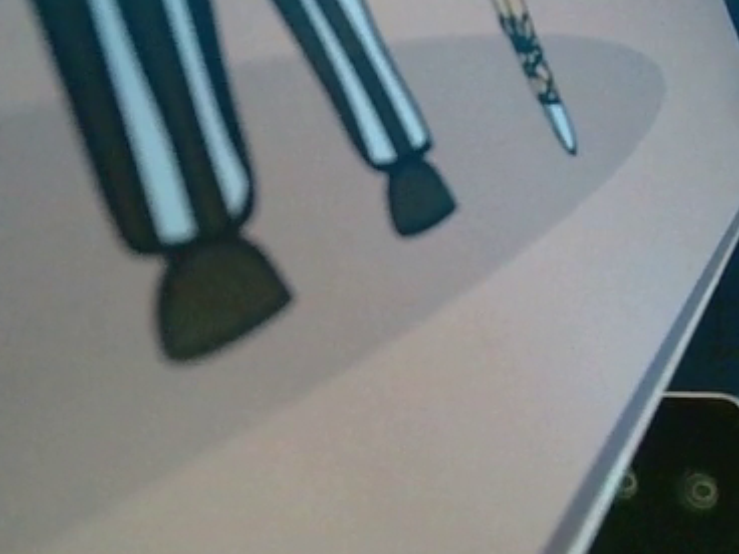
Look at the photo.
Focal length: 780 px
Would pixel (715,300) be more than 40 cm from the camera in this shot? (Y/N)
Y.
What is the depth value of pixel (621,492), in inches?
7.1 in.
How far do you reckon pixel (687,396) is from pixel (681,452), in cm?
1.2 cm.
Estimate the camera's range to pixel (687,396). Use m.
0.173 m.
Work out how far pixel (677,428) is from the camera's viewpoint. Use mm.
174 mm.
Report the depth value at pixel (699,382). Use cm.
61.9 cm.
